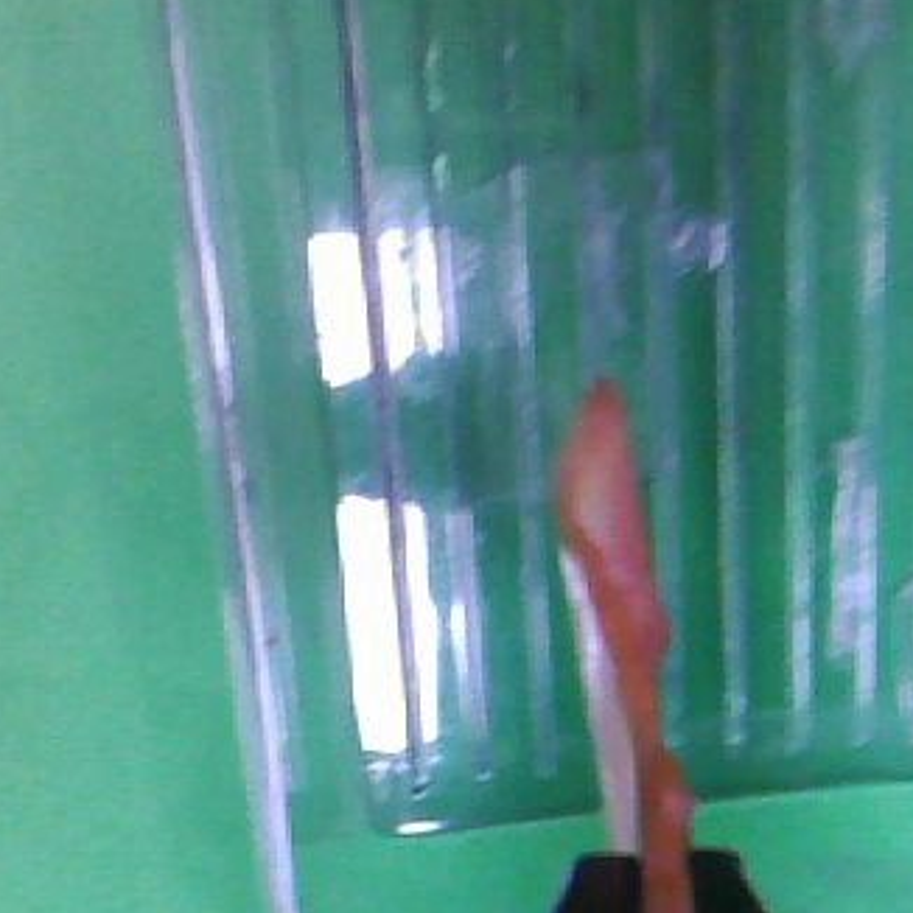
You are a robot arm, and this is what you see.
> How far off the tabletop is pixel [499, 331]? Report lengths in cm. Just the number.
0.0
